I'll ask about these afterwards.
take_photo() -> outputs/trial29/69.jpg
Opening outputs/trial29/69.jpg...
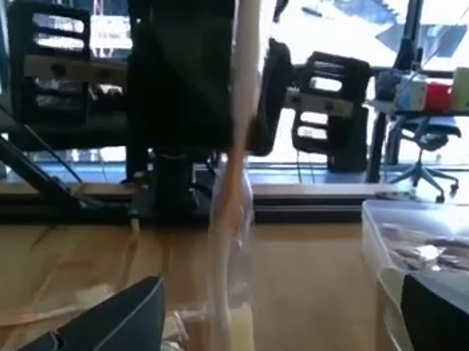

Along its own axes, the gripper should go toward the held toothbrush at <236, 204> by 1.6 centimeters left and 0.1 centimeters up.
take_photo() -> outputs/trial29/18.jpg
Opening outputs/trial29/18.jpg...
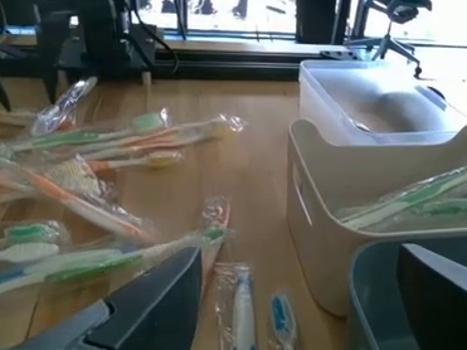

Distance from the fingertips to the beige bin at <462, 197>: 23.6 centimeters.
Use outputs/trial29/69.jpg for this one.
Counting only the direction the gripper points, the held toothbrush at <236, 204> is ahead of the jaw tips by 6.2 centimeters.
